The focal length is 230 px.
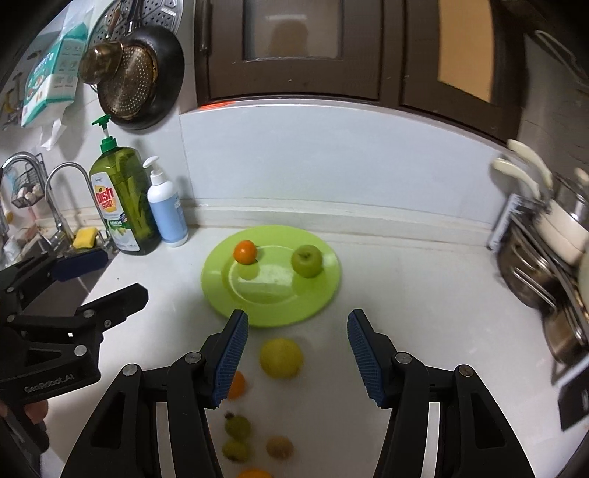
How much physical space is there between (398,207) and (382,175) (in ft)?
0.274

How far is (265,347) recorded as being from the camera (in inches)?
9.17

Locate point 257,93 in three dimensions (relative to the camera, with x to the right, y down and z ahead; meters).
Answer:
(-0.079, -0.310, 0.357)

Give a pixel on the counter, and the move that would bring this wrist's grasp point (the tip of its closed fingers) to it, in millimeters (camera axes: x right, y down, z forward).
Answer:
[423, 294], offset (212, 34, 209)

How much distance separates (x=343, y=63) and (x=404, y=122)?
16.0cm

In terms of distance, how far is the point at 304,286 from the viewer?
0.345m

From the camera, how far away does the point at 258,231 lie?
1.406 ft

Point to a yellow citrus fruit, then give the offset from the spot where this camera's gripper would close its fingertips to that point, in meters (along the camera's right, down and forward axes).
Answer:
(281,357), offset (-0.018, 0.074, 0.092)

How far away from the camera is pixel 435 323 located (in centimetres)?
29.3

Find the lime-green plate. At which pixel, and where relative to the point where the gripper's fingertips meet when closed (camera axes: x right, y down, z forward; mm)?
(217,290), offset (-122, 20, 194)

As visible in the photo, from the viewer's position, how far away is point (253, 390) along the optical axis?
8.98 inches

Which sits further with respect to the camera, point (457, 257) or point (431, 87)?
point (457, 257)

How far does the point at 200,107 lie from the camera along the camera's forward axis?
1.132 ft

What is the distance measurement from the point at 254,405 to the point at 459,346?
0.299 metres

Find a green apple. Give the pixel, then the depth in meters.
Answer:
(307,260), 0.333 meters

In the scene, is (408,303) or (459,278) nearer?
(408,303)

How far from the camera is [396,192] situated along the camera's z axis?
405 millimetres

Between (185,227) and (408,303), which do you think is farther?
(185,227)

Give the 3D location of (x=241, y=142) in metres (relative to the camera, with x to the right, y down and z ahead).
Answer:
(-0.100, -0.198, 0.365)

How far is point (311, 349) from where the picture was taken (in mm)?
273

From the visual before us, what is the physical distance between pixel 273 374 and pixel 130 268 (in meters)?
0.361
